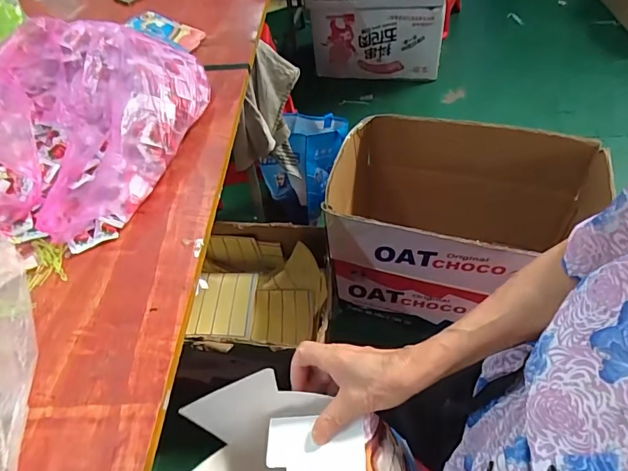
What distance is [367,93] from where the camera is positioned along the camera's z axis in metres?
1.81

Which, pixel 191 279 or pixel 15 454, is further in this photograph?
pixel 191 279

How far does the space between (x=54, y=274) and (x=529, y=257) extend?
0.73 m

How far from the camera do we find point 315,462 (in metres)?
0.37

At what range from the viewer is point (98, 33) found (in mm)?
667

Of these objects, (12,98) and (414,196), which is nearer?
(12,98)

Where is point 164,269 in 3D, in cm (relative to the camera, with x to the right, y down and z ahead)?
(-16.6, 3.8, 50.1)

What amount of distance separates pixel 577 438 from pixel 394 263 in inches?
27.22

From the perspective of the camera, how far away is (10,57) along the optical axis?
0.65 m

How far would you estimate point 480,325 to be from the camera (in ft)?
1.22

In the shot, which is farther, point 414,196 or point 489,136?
point 414,196

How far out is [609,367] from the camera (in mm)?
229

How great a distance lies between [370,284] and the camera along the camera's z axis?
1051 mm

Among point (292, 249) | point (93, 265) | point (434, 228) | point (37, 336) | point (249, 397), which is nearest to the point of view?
point (249, 397)

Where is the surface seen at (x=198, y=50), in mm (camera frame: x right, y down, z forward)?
(-207, -336, 810)

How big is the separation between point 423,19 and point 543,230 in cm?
100.8

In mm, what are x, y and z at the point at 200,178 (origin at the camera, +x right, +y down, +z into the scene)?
(-150, -76, 592)

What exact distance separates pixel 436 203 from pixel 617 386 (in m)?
1.07

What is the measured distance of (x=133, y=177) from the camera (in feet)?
1.87

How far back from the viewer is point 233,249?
1.19 metres

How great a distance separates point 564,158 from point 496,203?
22.2 cm

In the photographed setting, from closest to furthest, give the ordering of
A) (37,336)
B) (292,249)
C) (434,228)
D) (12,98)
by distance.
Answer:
(37,336), (12,98), (292,249), (434,228)

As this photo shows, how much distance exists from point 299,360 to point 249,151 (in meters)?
0.69
